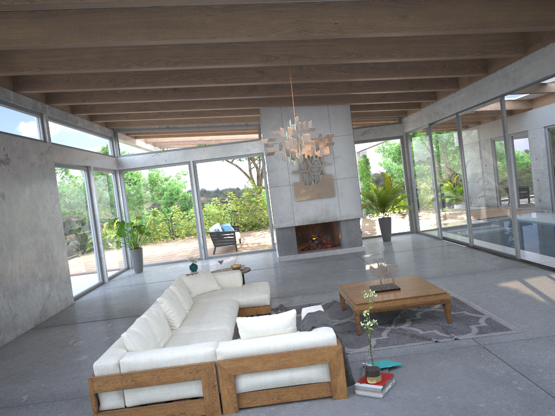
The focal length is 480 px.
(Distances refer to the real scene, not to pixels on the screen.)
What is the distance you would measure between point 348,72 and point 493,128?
276 cm

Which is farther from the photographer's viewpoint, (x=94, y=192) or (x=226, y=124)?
(x=226, y=124)

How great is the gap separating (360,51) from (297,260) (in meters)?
5.35

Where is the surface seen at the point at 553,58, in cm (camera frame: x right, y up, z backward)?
(359, 195, -625)

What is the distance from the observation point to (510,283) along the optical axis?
21.7 ft

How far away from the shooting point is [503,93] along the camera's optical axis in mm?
7621

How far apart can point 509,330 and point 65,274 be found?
742cm

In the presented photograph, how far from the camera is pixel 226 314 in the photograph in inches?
218

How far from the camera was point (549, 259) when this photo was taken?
777 cm

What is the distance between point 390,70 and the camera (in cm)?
794

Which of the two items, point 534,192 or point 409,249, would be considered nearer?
point 409,249

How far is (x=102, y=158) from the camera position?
1171 cm

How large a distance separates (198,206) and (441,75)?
7305mm

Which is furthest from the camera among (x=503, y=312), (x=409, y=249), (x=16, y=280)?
(x=409, y=249)

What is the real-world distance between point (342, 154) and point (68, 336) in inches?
268

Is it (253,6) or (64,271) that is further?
(64,271)

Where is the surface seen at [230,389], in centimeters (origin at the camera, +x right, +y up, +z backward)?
(-36, -140, -370)

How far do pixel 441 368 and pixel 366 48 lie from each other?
177 inches

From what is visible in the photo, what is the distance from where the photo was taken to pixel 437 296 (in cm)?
515

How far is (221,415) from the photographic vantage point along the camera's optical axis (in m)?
3.70

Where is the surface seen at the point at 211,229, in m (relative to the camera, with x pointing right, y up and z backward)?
(-1.79, -0.60, -13.07)

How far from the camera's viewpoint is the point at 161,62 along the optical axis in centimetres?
668

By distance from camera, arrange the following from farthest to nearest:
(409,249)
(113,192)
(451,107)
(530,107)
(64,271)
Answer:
(530,107), (113,192), (409,249), (451,107), (64,271)
